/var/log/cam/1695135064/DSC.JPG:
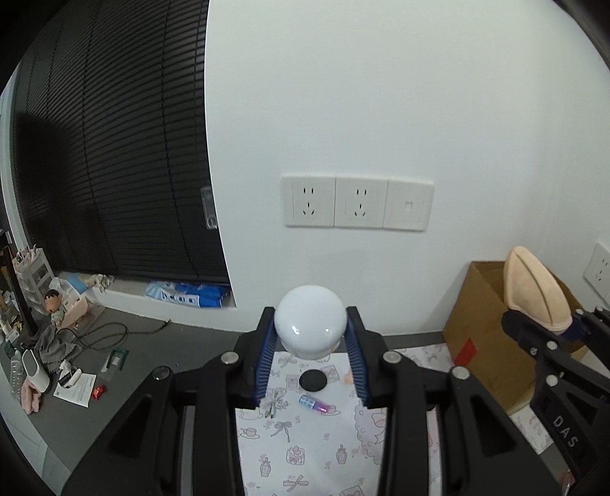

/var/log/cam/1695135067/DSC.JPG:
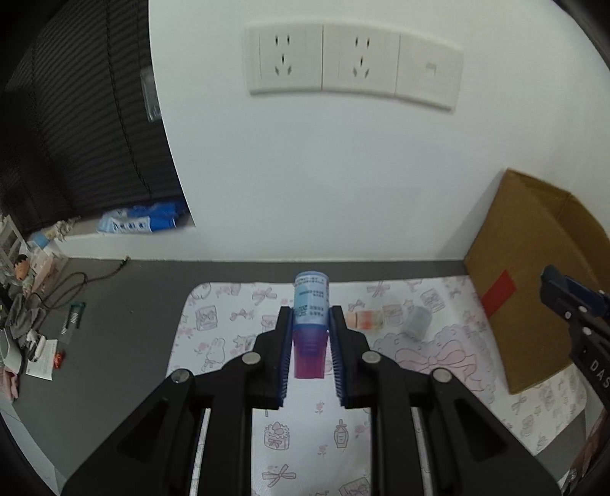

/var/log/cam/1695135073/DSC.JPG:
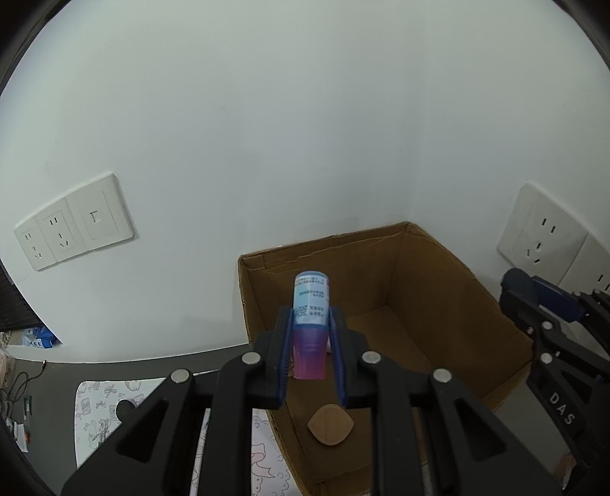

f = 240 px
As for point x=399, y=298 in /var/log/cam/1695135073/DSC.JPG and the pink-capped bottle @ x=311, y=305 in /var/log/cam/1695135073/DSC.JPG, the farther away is point x=399, y=298 in /var/log/cam/1695135073/DSC.JPG.
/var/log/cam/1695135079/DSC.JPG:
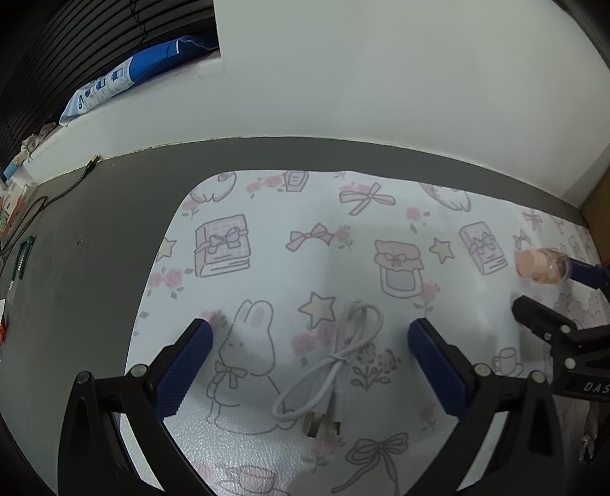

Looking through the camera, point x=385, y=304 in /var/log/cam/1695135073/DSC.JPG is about 0.468 metres away.
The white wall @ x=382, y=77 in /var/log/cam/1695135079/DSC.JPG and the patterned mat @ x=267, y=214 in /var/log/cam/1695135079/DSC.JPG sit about 0.140 metres from each other.
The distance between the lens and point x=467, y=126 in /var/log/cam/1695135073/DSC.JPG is 0.193 metres.
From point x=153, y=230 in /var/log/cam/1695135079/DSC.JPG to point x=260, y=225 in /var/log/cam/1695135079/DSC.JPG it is 0.084 metres.
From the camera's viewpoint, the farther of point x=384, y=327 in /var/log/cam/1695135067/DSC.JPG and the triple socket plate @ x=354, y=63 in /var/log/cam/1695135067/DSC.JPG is point x=384, y=327 in /var/log/cam/1695135067/DSC.JPG.
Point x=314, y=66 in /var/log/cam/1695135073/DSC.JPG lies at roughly 0.185 metres from the camera.
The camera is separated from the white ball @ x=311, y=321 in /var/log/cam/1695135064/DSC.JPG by 0.105 metres.
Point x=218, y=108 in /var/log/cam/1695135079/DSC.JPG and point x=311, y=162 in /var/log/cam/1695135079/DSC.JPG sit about 0.104 metres from each other.
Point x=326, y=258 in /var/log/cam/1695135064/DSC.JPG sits 0.424 metres from the camera.
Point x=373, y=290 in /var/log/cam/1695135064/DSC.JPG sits 0.457 metres from the camera.
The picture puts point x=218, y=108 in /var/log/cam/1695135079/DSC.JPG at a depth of 0.172 metres.
